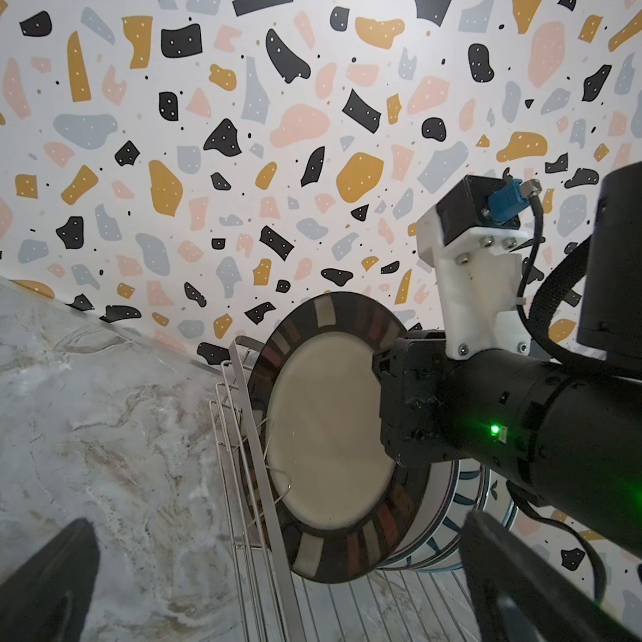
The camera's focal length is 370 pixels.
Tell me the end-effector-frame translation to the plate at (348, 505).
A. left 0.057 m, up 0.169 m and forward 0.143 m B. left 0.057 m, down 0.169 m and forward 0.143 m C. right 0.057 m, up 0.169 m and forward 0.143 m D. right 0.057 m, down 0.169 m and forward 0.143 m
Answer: D
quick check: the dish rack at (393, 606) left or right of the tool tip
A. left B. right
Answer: B
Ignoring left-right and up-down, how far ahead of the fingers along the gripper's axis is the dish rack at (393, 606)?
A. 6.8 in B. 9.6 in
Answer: A
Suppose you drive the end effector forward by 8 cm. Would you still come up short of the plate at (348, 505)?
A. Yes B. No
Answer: A
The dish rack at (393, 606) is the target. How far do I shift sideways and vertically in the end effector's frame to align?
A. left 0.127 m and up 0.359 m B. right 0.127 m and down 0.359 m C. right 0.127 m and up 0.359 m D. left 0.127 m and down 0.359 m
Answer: B
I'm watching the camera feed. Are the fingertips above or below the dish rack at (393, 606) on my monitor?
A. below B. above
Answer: B
